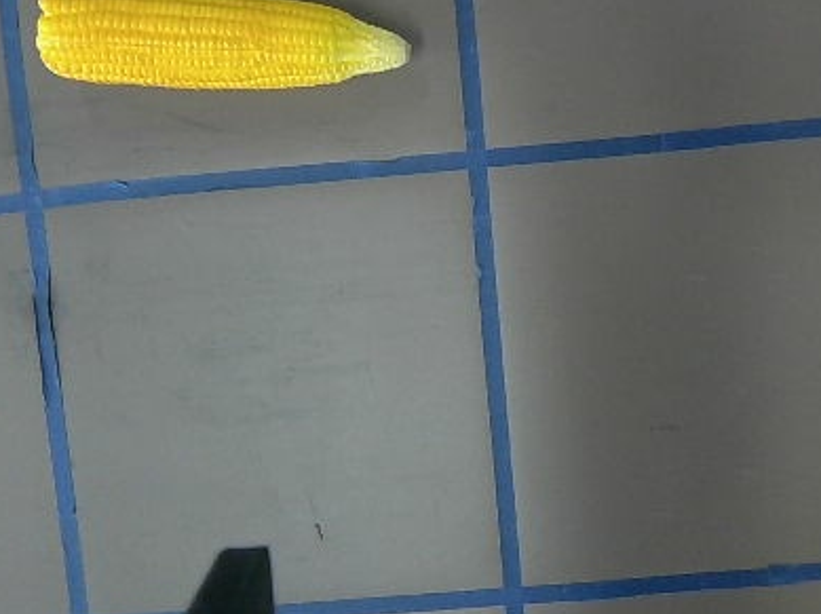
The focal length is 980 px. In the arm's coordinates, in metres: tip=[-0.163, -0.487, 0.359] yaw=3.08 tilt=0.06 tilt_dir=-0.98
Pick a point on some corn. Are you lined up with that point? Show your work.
Corn: at (104, 32)
Going straight down, the gripper lands at: (537, 287)
Offset right in the picture ≈ -0.206 m
Offset up in the picture ≈ 0.132 m
Picture right, in the arm's axes = (cos(yaw), sin(yaw)) = (cos(3.08), sin(3.08)) = (-0.998, 0.062)
Picture up, in the arm's axes = (-sin(yaw), cos(yaw)) = (-0.062, -0.998)
Move = offset right × picture right + offset up × picture up = -0.206 × (-0.998, 0.062) + 0.132 × (-0.062, -0.998) = (0.197, -0.145) m
New position = tip + move = (-0.163, -0.487) + (0.197, -0.145) = (0.034, -0.632) m
Length of the move = √(0.197² + (-0.145)²) = 0.245 m
Lined up (within 0.02 m)? 0.245 ≥ 0.02, so no
